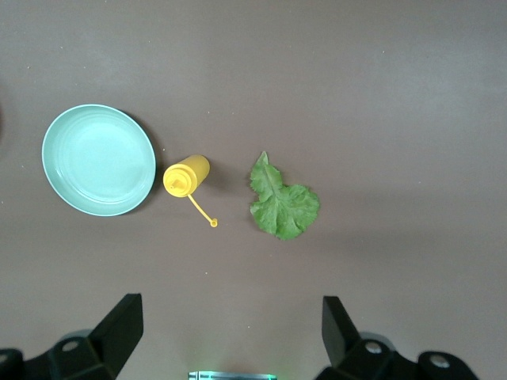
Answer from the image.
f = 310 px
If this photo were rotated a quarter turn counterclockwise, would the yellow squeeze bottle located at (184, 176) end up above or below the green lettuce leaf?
below
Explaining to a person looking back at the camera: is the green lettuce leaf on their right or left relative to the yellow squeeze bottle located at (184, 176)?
left
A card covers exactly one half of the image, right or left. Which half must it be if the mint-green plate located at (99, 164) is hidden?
left
